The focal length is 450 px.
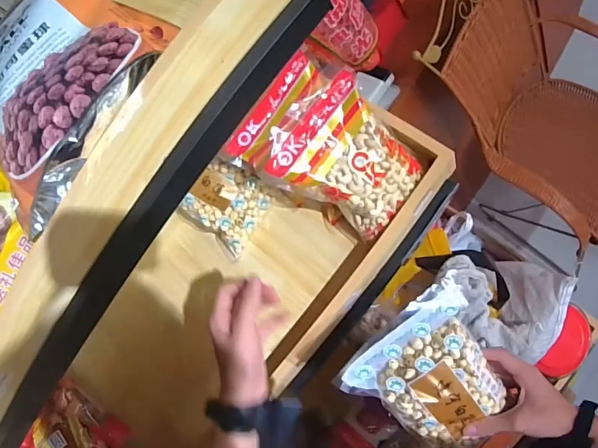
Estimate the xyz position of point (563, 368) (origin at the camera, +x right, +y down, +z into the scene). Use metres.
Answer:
(0.455, 0.244, 0.648)

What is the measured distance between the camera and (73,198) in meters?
0.285

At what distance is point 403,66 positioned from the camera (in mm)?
1024

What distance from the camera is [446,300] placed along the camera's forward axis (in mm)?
445

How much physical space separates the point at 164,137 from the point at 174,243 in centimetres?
45.7

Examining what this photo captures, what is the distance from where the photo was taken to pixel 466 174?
151.0 cm

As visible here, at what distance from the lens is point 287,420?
1.560 feet

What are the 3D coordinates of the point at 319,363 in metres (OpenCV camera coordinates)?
(0.032, 0.204, 0.642)

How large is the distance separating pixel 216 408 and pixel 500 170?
813mm

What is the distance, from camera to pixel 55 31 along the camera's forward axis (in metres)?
0.297

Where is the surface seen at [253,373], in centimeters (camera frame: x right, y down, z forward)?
(-4.8, 16.2, 46.9)

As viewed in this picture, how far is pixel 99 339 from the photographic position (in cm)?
77.3

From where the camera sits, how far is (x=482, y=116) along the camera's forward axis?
1.048 meters

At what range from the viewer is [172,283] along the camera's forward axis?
2.408ft
